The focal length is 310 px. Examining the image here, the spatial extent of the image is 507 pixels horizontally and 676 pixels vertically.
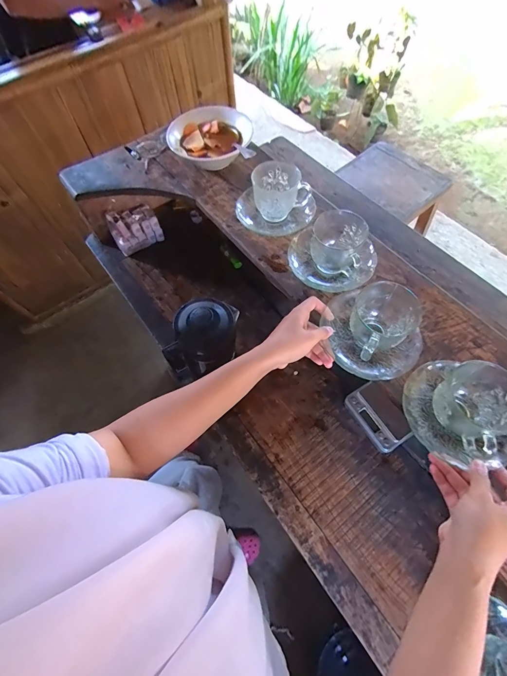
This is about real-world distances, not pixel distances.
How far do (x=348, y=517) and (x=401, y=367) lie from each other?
0.820ft

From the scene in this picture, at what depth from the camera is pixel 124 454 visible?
356 mm

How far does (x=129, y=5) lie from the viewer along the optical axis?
1108 mm

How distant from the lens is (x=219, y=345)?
470mm

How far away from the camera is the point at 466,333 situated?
456 millimetres

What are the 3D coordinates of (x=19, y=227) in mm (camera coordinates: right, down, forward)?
(-955, -450, 1266)

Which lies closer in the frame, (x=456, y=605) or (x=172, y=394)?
(x=456, y=605)

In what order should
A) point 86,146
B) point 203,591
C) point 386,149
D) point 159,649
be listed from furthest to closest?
point 86,146, point 386,149, point 203,591, point 159,649

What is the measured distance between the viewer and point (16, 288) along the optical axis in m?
1.50

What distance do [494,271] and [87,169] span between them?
2.02 metres

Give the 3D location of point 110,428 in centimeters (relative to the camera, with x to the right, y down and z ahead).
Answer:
(-16.9, 10.7, 36.6)

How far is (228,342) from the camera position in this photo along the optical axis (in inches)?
18.83

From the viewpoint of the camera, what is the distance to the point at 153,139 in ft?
2.16

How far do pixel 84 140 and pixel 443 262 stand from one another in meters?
1.30

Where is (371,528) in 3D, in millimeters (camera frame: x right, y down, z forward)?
(179, 290, 472)

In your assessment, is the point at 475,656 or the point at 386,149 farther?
the point at 386,149

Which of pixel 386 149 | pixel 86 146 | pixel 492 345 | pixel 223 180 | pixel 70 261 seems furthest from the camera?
pixel 70 261

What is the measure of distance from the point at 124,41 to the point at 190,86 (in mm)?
304

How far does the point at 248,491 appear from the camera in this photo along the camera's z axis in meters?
1.25

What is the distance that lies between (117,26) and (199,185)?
0.94 m

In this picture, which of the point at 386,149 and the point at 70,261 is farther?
the point at 70,261

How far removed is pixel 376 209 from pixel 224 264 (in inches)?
15.83

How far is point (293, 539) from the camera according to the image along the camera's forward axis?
466 mm
